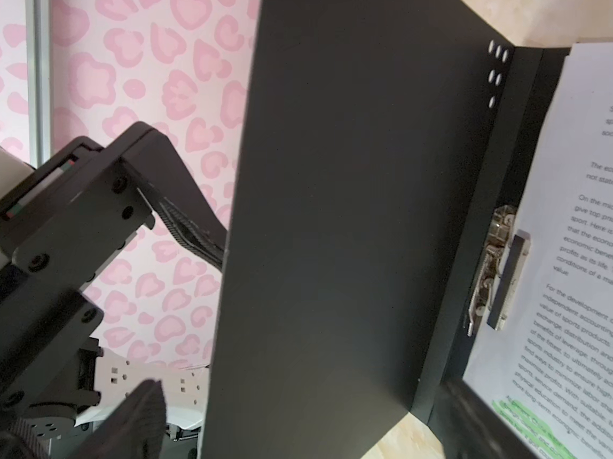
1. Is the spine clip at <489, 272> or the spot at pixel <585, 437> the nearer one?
The spot at pixel <585, 437>.
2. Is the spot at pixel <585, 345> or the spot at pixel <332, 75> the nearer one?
The spot at pixel <332, 75>.
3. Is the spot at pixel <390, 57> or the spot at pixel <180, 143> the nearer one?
The spot at pixel <390, 57>.
